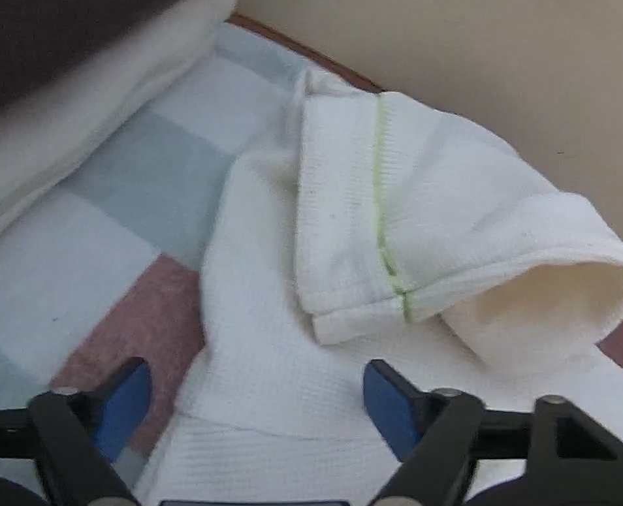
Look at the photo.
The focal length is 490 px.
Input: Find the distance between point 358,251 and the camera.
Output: Point 358,251 sits about 7.0 inches away.
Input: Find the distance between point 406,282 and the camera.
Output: Point 406,282 sits about 6.8 inches away.
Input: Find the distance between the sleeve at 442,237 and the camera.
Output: The sleeve at 442,237 sits about 6.8 inches away.
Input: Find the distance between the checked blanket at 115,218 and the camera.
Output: The checked blanket at 115,218 sits about 7.5 inches away.
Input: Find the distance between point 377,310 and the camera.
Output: Point 377,310 sits about 6.7 inches away.
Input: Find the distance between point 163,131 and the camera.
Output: Point 163,131 sits about 8.8 inches away.
